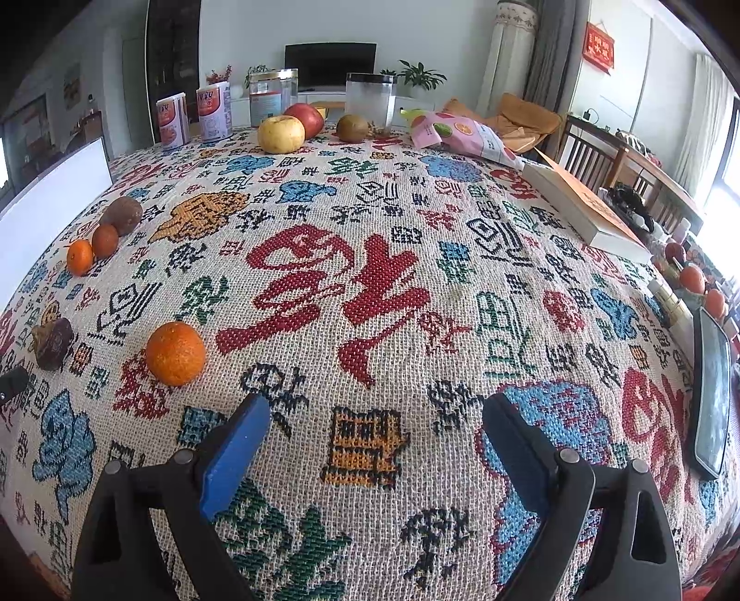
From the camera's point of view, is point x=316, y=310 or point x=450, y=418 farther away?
point x=316, y=310
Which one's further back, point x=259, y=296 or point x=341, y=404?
point x=259, y=296
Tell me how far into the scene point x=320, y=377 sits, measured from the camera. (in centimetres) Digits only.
12.8
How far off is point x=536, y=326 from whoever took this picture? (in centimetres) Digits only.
16.1
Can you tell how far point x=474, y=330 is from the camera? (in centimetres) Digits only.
15.4
